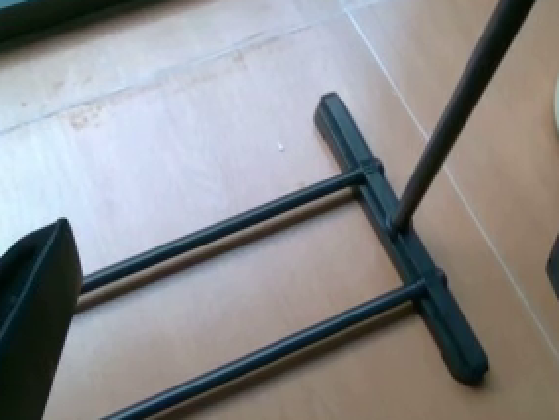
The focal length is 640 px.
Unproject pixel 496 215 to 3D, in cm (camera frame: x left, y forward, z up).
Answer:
(-25.0, 74.4, -0.7)

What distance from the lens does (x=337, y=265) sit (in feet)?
2.332

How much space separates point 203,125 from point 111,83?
5.03 inches

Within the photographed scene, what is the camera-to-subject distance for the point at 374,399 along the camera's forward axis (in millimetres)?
647

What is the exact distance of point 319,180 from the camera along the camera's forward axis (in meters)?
0.752

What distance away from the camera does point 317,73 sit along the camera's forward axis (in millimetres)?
817

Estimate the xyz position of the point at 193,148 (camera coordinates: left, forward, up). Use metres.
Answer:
(0.101, 0.762, 0.071)

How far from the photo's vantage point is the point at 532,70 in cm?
84.2

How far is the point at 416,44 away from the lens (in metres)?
0.845

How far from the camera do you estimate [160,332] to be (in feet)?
2.194

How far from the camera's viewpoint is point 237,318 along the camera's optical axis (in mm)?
679

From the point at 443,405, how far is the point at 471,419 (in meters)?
0.031

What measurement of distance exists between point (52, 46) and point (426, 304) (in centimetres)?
54.6

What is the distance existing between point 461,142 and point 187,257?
14.01 inches

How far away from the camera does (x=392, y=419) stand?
639 mm

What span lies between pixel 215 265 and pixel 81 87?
284 millimetres

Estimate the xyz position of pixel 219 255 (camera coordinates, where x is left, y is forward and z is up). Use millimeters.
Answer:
(66, 705, -50)

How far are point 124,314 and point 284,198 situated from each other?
215mm
